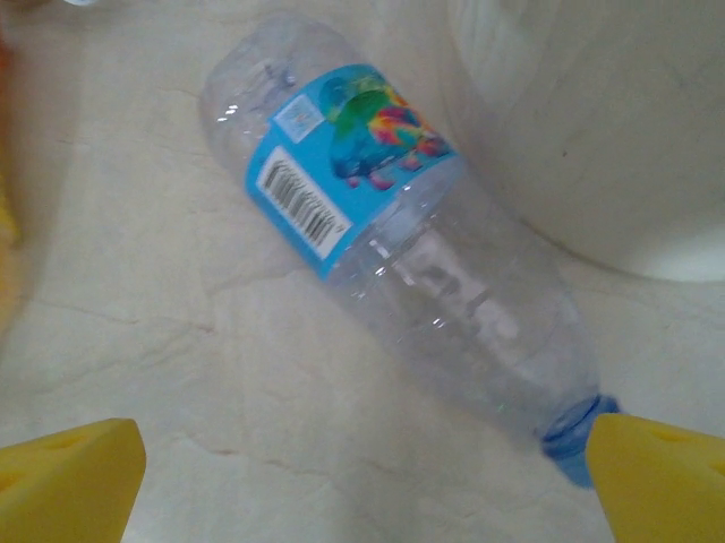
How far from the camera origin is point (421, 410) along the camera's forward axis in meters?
0.192

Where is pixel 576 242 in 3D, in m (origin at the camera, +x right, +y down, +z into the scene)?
(0.095, -0.013, 0.193)

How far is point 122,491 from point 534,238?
0.609 ft

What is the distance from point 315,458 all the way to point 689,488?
0.149 metres

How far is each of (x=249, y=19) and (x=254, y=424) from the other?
0.208 meters

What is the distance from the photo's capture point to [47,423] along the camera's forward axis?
19.7 centimetres

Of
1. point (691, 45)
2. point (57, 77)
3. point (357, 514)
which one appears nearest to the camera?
point (691, 45)

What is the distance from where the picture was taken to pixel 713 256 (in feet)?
0.530

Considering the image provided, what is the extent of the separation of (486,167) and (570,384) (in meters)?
0.103

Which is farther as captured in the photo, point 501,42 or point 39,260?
point 39,260

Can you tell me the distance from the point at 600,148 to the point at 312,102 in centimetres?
9.2

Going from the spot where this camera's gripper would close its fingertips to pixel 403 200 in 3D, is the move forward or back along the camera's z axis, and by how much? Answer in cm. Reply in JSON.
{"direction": "forward", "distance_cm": 4.7}

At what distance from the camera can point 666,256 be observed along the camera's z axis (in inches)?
6.80

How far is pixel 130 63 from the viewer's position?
0.769 ft

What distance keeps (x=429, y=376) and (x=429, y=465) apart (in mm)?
37

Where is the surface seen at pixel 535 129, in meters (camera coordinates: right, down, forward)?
(0.061, -0.049, 0.151)

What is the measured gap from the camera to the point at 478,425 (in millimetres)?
190

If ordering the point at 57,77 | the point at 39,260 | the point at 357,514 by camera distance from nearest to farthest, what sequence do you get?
the point at 357,514
the point at 39,260
the point at 57,77

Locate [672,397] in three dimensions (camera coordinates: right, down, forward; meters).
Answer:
(0.136, 0.054, 0.190)

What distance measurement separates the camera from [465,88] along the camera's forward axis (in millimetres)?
182

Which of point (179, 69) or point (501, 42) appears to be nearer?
point (501, 42)

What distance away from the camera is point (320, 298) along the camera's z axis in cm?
20.4

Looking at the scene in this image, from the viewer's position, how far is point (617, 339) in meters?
0.196

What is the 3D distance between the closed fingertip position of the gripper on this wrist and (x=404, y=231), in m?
0.072

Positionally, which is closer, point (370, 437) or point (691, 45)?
point (691, 45)

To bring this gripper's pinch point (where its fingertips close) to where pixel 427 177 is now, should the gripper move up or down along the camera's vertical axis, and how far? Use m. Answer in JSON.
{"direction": "up", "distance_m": 0.066}

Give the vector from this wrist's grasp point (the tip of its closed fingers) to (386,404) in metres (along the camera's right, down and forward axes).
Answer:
(0.011, 0.022, 0.101)
